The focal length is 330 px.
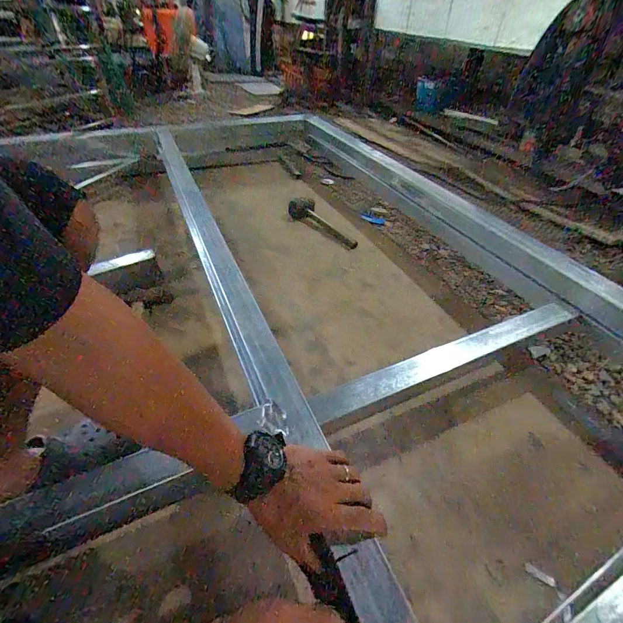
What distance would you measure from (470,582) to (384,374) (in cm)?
31.4

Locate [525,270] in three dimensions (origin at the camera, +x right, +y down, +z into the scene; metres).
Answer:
(0.575, -0.111, 0.889)

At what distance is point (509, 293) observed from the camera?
0.964 metres

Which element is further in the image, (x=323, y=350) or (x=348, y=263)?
(x=348, y=263)

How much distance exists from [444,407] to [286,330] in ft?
1.372

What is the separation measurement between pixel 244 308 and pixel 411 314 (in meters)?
0.506

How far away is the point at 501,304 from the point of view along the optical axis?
3.251 ft

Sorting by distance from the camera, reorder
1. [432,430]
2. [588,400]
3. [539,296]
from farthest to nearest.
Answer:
[539,296]
[588,400]
[432,430]

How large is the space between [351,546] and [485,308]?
87.6 cm

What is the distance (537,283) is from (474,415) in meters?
0.442

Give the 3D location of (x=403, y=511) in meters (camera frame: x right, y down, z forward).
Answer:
(0.150, 0.326, 0.540)

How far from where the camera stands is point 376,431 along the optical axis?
634mm

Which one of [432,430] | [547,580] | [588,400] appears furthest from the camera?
[588,400]

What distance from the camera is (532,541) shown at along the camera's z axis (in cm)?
52.6

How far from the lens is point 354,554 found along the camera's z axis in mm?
341

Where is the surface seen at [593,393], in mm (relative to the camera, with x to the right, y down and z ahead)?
(656, 190, 769)

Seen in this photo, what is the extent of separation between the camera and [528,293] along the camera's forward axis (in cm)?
91.7

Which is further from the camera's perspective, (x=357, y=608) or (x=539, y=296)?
(x=539, y=296)

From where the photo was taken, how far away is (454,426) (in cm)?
64.9

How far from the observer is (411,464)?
59.8 cm

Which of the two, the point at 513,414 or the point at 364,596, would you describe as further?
the point at 513,414

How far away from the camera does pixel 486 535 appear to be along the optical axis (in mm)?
528

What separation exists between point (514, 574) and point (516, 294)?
695 millimetres
